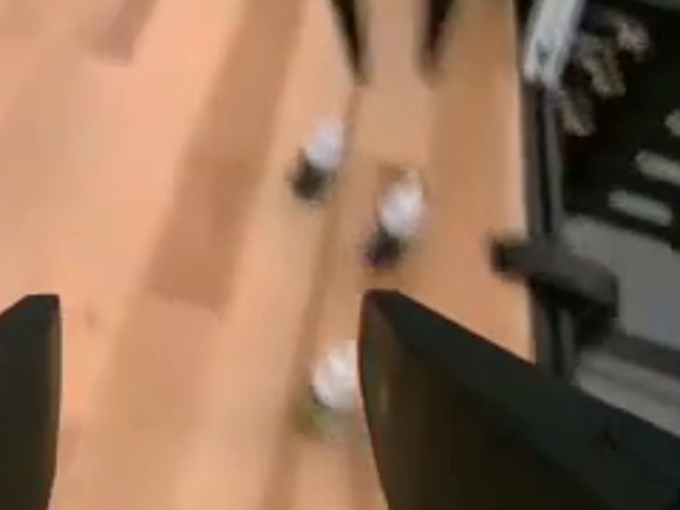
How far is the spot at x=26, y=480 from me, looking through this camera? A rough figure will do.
around 8 centimetres
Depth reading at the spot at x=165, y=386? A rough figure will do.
around 38 centimetres
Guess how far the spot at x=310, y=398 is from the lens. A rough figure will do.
around 39 centimetres
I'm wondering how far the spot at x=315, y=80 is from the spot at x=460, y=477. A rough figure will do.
around 48 centimetres
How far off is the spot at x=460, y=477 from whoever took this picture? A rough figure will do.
around 9 centimetres
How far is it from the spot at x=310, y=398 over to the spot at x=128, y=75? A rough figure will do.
around 22 centimetres
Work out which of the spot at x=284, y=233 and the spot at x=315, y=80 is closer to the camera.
the spot at x=284, y=233
